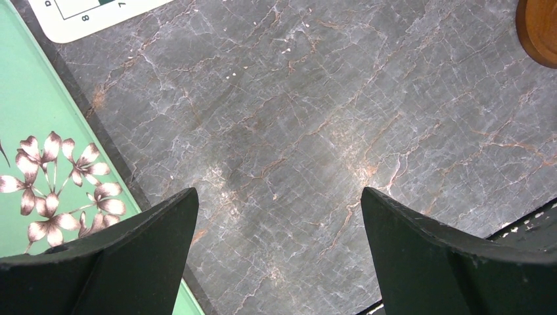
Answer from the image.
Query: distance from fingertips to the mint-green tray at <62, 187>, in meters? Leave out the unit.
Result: 0.248
